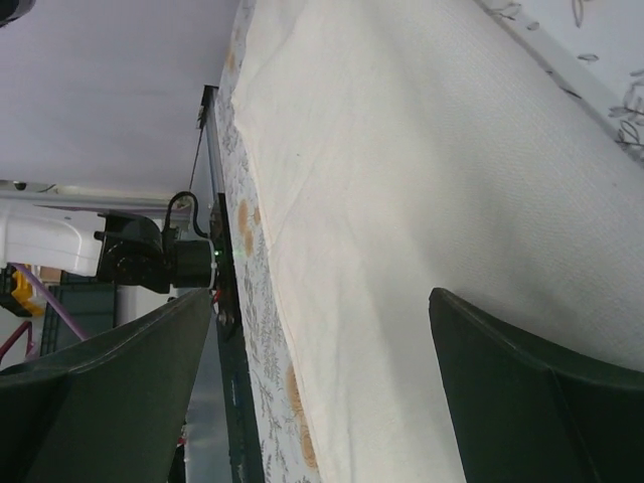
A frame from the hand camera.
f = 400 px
1. distance left right from fingers to the cloth seen at (x=421, y=160)?
0.045 m to the right
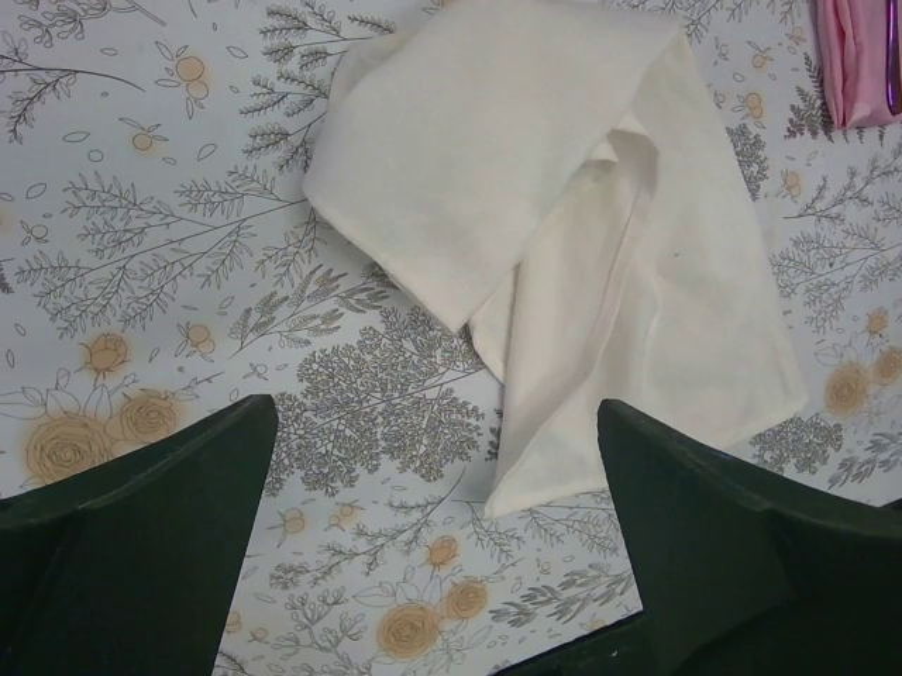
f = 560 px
2. distance left right from fingers to the cloth seen at (x=524, y=155)?
0.041 m to the right
